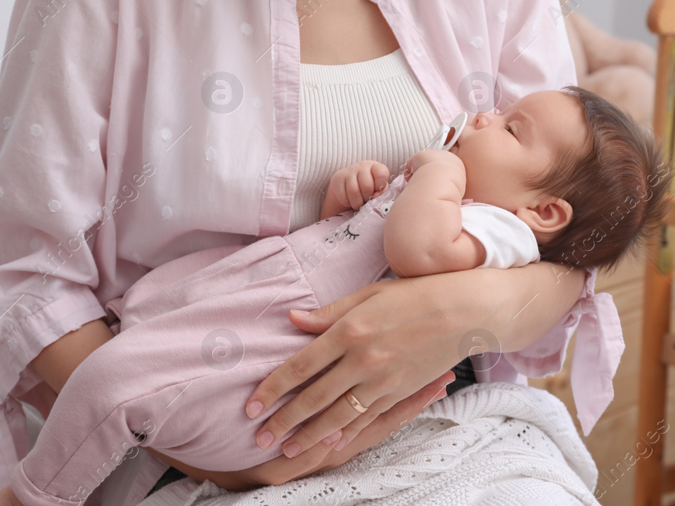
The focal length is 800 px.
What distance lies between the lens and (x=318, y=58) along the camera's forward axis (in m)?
0.95

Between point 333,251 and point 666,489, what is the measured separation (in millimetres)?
1280

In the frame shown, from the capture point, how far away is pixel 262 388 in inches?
31.2

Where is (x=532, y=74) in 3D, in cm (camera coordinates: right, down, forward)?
(26, -24, 105)

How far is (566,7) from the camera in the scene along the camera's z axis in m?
2.36

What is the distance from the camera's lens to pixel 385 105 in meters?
0.95

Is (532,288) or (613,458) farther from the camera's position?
(613,458)

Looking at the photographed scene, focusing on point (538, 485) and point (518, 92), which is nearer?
point (538, 485)

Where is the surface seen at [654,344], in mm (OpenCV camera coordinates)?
(679, 196, 1718)

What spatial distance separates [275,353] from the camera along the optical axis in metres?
0.82

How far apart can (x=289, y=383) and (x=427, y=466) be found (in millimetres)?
175

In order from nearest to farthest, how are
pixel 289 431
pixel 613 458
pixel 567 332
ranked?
pixel 289 431 → pixel 567 332 → pixel 613 458

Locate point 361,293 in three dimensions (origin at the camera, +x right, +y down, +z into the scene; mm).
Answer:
(26, 43, 850)

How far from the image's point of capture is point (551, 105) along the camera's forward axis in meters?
0.91

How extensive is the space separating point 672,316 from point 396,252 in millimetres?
1354

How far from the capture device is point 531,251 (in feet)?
2.92

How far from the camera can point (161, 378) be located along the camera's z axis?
776 mm

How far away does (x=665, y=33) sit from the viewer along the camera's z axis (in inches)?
62.2

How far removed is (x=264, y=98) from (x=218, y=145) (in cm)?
8

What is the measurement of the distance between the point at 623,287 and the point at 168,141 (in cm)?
138

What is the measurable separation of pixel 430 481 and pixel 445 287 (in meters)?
0.20

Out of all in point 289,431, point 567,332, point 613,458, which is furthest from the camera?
point 613,458
